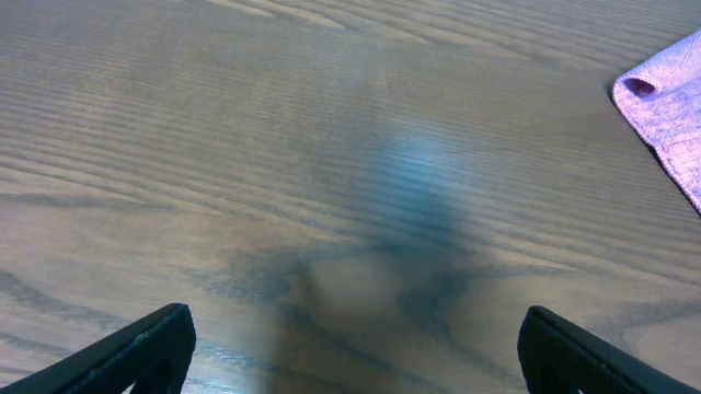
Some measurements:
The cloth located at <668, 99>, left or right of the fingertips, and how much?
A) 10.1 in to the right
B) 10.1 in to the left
A

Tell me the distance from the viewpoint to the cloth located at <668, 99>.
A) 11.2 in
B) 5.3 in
A

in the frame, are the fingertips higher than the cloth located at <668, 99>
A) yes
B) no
B

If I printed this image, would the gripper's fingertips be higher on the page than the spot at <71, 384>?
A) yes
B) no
A

